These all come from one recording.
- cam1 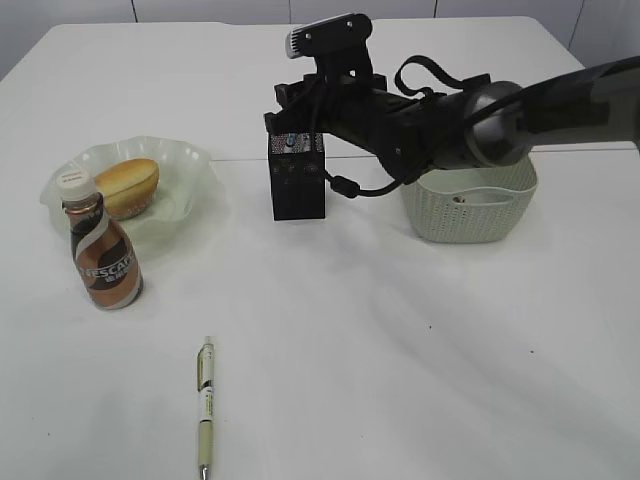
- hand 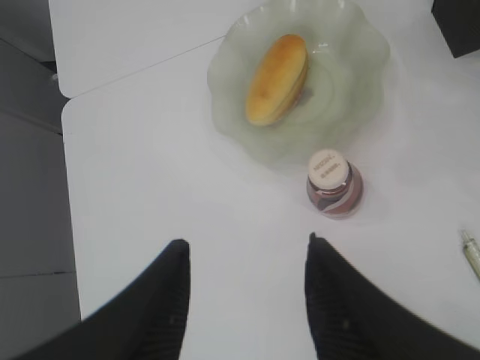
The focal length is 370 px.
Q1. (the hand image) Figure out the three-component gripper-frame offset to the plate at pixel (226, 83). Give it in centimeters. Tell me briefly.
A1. Should be 2.4 cm left, 0.2 cm up and 38.8 cm forward.

